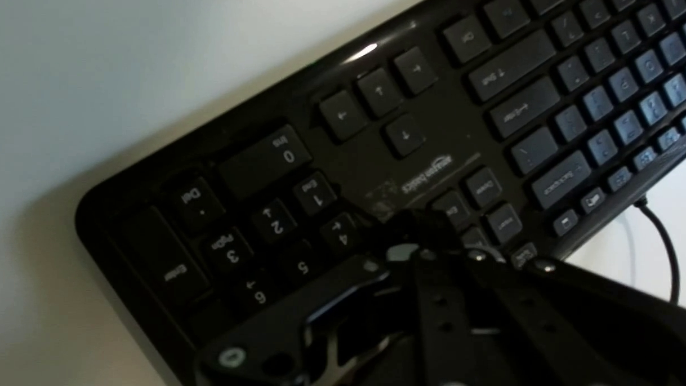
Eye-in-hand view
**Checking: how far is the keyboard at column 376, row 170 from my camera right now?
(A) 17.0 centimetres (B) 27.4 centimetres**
A

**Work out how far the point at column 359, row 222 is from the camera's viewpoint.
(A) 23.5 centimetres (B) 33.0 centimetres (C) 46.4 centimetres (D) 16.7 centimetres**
D

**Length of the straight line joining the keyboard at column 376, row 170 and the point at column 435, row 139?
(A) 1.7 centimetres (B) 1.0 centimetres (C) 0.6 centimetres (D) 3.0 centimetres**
D

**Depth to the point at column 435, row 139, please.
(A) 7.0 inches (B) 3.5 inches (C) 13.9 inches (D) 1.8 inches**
A

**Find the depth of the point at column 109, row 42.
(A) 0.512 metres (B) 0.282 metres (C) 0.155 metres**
C

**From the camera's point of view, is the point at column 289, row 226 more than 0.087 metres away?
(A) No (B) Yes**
B

